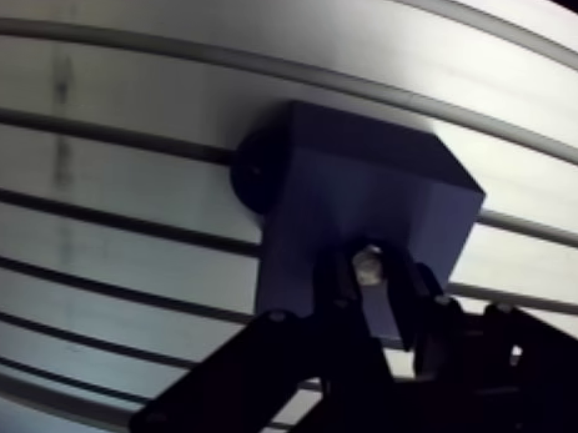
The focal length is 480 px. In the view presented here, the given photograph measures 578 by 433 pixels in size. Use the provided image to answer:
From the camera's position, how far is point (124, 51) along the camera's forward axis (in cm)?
21.2

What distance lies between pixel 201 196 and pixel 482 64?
0.520 ft

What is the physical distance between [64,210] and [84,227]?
0.054 ft

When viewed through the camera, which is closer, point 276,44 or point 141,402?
point 276,44

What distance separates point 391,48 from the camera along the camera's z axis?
0.212m

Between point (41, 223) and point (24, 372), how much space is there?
0.146m

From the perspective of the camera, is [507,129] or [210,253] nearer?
[507,129]

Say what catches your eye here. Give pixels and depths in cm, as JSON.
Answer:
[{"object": "dark blue block", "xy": [375, 190], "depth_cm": 16.8}]

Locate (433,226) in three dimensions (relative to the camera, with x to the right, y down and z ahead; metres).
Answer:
(0.054, 0.004, 0.175)

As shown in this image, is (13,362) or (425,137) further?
(13,362)

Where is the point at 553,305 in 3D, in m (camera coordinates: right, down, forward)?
(0.182, 0.060, 0.290)

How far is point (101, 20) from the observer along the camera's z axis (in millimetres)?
204

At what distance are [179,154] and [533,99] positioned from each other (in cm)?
18.6

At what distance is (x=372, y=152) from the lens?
0.178m

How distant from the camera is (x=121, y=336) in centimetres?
29.5

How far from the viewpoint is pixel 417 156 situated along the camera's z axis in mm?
187

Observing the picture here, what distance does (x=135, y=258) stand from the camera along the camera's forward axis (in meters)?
0.267

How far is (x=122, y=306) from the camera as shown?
11.15 inches
